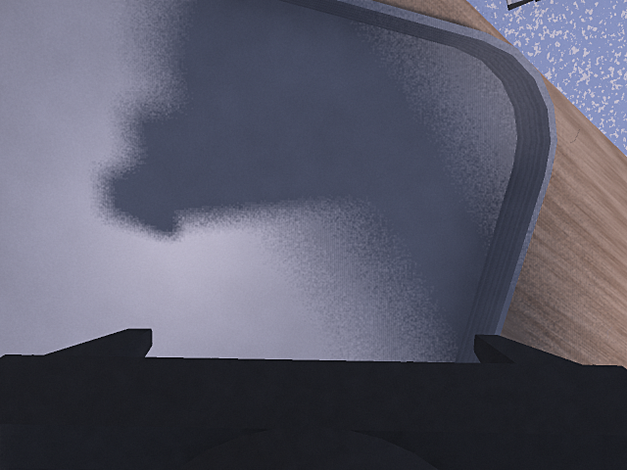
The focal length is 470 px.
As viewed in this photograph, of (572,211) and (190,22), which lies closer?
(190,22)

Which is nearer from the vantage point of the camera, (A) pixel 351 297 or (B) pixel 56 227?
(B) pixel 56 227

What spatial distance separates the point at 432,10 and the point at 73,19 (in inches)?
5.12

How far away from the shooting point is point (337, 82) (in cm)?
17.9

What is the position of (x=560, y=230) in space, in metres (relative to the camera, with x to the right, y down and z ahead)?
(0.117, -0.002, 0.220)

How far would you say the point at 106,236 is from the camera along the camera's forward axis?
17.7 centimetres

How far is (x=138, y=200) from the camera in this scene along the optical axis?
0.577 feet

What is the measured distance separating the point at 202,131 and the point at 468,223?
0.120m

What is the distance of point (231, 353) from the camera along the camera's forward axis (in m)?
0.201

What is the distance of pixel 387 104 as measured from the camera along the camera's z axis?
0.606ft

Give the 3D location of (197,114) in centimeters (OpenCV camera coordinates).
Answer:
(-4.3, -4.5, 17.2)

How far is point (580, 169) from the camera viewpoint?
0.214 meters

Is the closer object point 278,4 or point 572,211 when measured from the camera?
point 278,4

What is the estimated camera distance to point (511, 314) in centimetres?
22.8

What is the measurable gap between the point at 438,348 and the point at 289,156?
115 millimetres

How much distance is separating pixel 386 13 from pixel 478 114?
0.207ft

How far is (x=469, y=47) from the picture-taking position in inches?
6.96

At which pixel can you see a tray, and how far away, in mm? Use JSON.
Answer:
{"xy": [264, 178], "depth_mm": 183}
